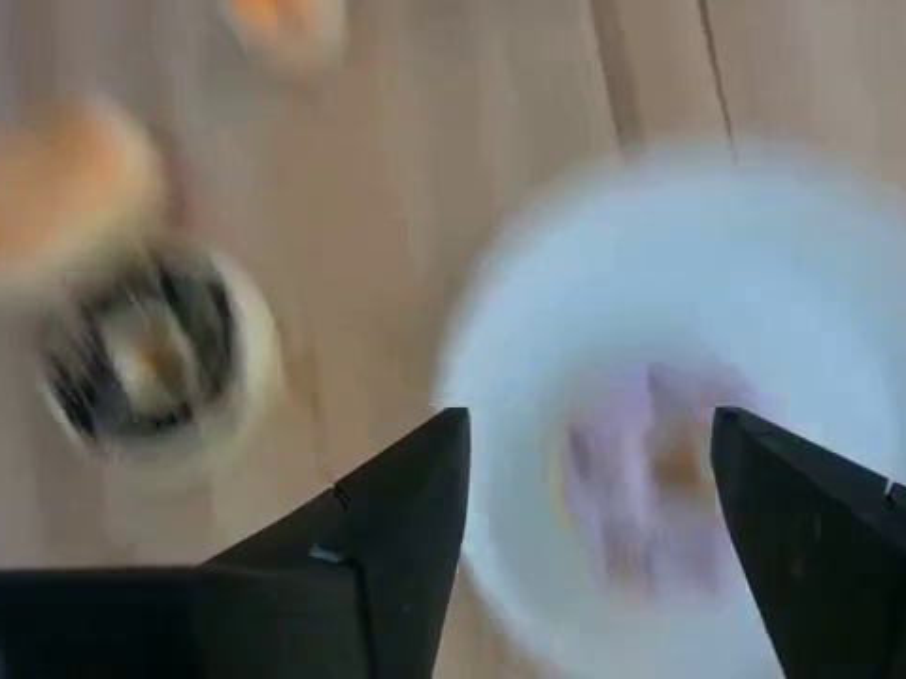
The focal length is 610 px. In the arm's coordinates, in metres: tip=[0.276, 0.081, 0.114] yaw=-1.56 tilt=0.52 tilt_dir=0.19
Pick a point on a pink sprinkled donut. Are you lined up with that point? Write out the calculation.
Pink sprinkled donut: pixel (652, 472)
Going straight down, the gripper lands at: (607, 434)
Offset right in the picture ≈ 0.017 m
Offset up in the picture ≈ -0.014 m
Picture right, in the arm's axes = (cos(yaw), sin(yaw)) = (cos(-1.56), sin(-1.56)) = (0.011, -1.000)
Picture up, in the arm's axes = (-sin(yaw), cos(yaw)) = (1.000, 0.011)
Move = offset right * picture right + offset up * picture up = 0.017 * (0.011, -1.000) + (-0.014) * (1.000, 0.011) = (-0.014, -0.017) m
Goal = tip + move = (0.276, 0.081) + (-0.014, -0.017) = (0.262, 0.064) m
Length of the move = sqrt((-0.014)^2 + (-0.017)^2) = 0.022 m
Lined up (within 0.02 m)? 0.022 >= 0.02, so no
